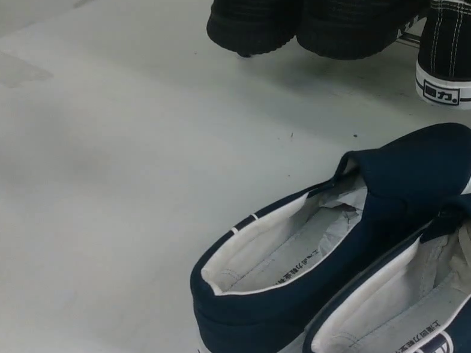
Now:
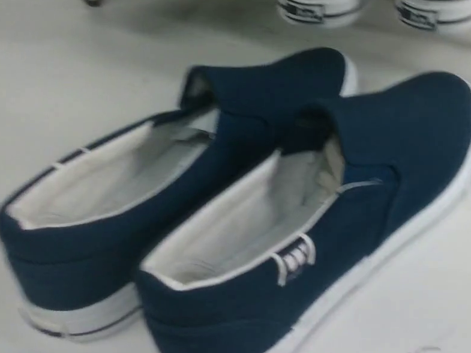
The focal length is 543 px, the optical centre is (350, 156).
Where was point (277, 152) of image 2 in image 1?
[417, 239]
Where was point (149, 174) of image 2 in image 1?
[300, 236]
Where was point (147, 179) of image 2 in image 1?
[299, 240]
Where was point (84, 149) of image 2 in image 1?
[254, 216]
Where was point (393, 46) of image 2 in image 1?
out of view
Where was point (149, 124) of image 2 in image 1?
[304, 195]
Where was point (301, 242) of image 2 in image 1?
[443, 340]
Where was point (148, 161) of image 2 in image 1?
[299, 224]
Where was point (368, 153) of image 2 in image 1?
out of view
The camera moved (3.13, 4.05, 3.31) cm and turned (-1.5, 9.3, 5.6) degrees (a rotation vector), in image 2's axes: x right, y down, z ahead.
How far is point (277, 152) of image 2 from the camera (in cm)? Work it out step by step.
Match in image 1: (417, 239)
Lens distortion: small
Corrected for the turn = (417, 239) rotated by (1.5, -9.3, -5.6) degrees = (336, 221)
Disparity in y = 221 − 152 = 69 px
Pixels from centre = 221 − 156 = 65 px
Depth = (focal length × move down − pixels from centre × move ahead) ÷ disparity = (543 × 4.05 − 65 × 3.31) ÷ 69 = (2199.15 − 215.15) ÷ 69 = 1984 ÷ 69 = 28.8 cm
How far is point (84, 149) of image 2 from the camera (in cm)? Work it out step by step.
Match in image 1: (254, 216)
Lens distortion: small
Corrected for the turn = (254, 216) rotated by (1.5, -9.3, -5.6) degrees = (166, 218)
Disparity in x = 166 − 84 = 82 px
Pixels from centre = 166 − 350 = -184 px
Depth = (focal length × move right − pixels from centre × move ahead) ÷ disparity = (543 × 3.13 − (-184) × 3.31) ÷ 82 = (1699.59 − (-609.04)) ÷ 82 = 2308.63 ÷ 82 = 28.2 cm
